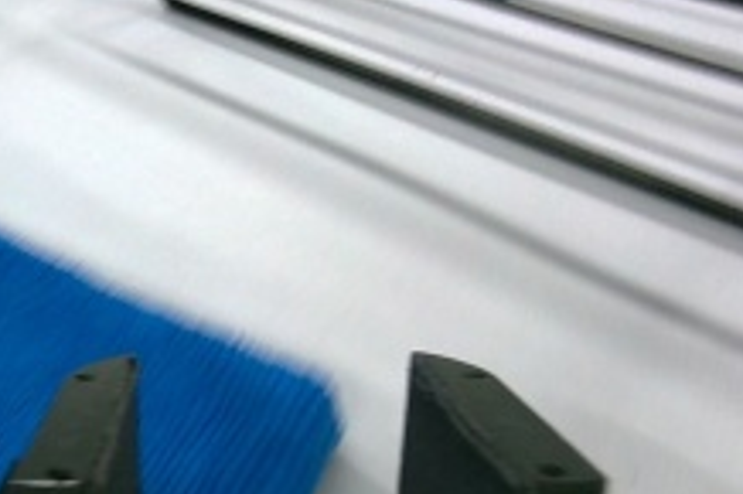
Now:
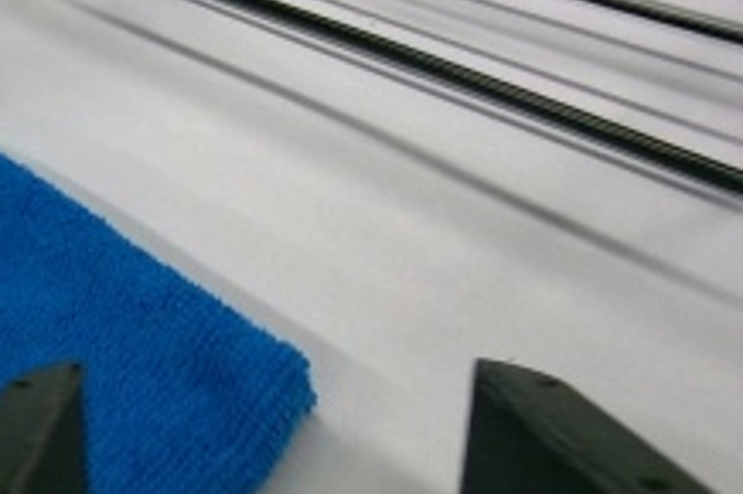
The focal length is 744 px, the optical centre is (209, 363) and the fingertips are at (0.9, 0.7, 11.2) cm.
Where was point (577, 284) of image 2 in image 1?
[696, 382]
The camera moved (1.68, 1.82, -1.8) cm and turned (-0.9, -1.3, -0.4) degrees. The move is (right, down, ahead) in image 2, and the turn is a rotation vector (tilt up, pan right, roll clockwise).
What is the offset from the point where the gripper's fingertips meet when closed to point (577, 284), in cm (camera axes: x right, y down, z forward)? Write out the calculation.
In image 1: (696, 382)
Lens distortion: small
With the camera's turn undone = (696, 382) rotated by (0.9, 1.3, 0.4) degrees = (720, 374)
Shift in x = 720 − 577 = 143 px
Pixels from centre = 720 − 209 = 511 px
Depth = (focal length × move right − pixels from centre × move ahead) ÷ shift = (744 × 1.68 − 511 × (-1.8)) ÷ 143 = (1249.92 − (-919.8)) ÷ 143 = 2169.72 ÷ 143 = 15.2 cm
Right of the camera = (x − centre x) × depth ÷ focal length = (577 − 209) × 15.2 ÷ 744 = 7.5 cm
Down from the camera = (y − centre y) × depth ÷ focal length = (284 − 363) × 15.2 ÷ 744 = -1.6 cm
Offset = (right, down, depth) − fingertips = (7.5, -1.6, 15.2) − (0.9, 0.7, 11.2) = (6.6, -2.3, 4.0) cm
Between the fingers? no
